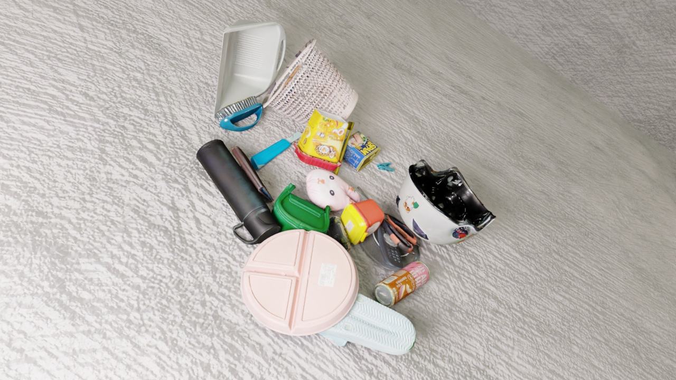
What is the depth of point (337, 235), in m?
1.085
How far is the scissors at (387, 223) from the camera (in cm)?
118.5
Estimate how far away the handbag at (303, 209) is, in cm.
107.2
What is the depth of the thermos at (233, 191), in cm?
102.6
